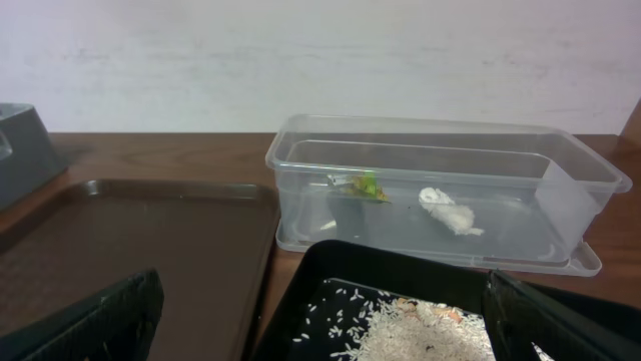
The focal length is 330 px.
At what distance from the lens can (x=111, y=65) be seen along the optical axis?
563mm

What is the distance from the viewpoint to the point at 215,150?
55.6cm

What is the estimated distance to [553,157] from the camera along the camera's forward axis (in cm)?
36.2

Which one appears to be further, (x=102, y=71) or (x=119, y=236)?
(x=102, y=71)

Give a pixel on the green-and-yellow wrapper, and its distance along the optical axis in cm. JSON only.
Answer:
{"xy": [363, 188], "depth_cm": 29.9}

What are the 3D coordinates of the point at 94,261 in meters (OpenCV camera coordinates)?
(-0.229, 0.084, 0.330)

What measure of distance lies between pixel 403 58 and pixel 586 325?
540 mm

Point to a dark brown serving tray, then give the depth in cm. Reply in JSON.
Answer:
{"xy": [131, 241], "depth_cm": 35.7}

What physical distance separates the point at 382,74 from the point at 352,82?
2.08 inches

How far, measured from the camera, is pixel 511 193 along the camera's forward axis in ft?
0.952

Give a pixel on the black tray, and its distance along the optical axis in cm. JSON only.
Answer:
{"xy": [341, 266], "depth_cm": 30.4}

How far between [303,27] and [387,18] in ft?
0.436

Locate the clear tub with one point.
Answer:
(290, 150)

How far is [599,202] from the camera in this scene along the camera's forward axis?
281 mm

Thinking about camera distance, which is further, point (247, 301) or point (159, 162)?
point (159, 162)

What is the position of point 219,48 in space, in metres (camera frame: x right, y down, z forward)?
(-0.164, -0.219, 0.543)

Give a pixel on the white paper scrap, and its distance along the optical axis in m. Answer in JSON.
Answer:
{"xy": [448, 213], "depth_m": 0.305}

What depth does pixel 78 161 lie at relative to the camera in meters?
0.524

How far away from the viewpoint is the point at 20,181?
0.439 metres

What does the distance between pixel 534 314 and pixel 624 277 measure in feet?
1.172

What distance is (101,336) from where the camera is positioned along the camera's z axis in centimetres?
7.2

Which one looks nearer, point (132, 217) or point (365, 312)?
point (365, 312)
